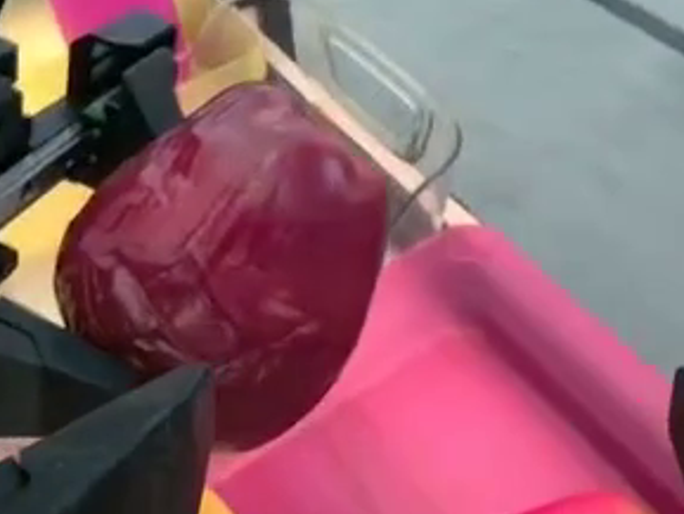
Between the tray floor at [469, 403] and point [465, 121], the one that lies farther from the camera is point [465, 121].
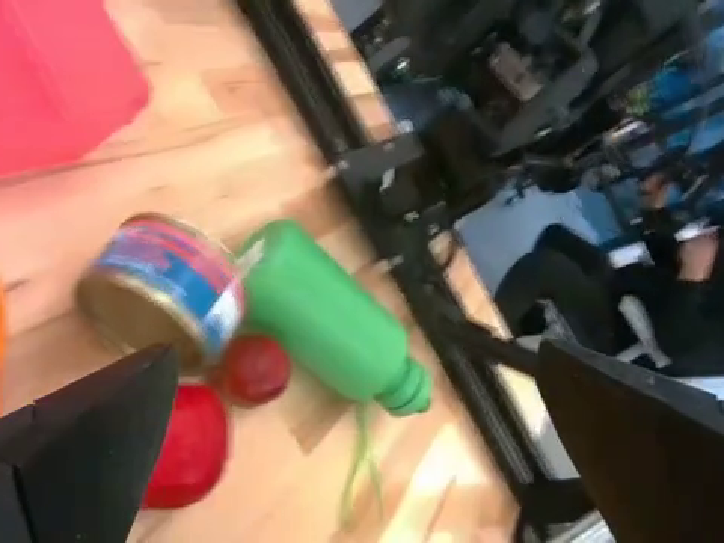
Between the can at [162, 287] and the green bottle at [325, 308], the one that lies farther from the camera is the green bottle.
